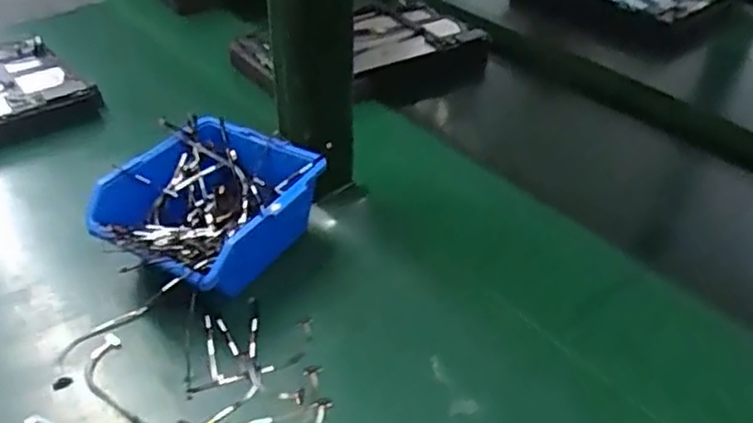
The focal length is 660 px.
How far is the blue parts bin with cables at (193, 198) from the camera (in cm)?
44.9
